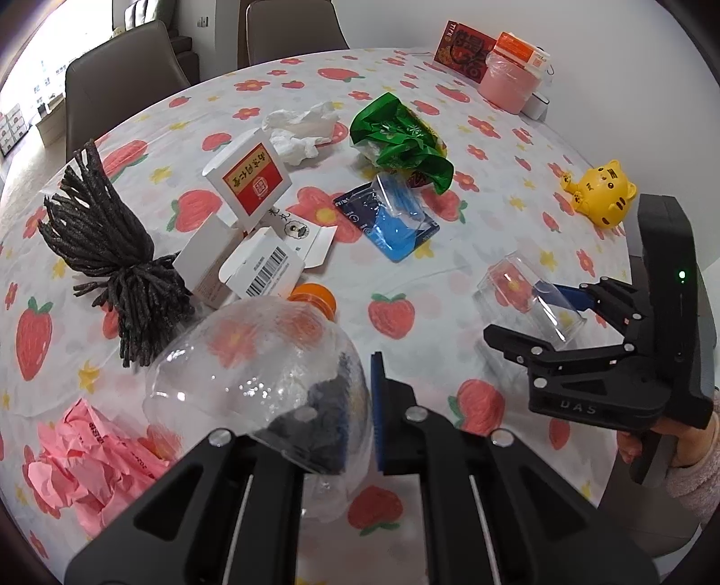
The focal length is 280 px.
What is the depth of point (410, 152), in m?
0.216
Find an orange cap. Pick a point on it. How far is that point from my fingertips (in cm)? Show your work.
Where the fingertips would meet: at (361, 364), depth: about 13.1 cm
Orange cap: at (313, 293), depth: about 15.8 cm
Ahead = object depth - fingertip depth = 15.8 - 13.1 = 2.7 cm
Right of the fingertips: about -2.8 cm
Down from the fingertips: about -3.4 cm
Distance = sqrt(ahead^2 + right^2 + down^2) = sqrt(2.7^2 + (-2.8)^2 + (-3.4)^2) = 5.2 cm
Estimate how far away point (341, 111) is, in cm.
30.5
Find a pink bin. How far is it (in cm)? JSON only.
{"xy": [508, 86], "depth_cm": 44.0}
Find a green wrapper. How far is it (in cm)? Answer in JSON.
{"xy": [408, 145], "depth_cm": 20.2}
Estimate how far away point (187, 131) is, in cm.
23.9
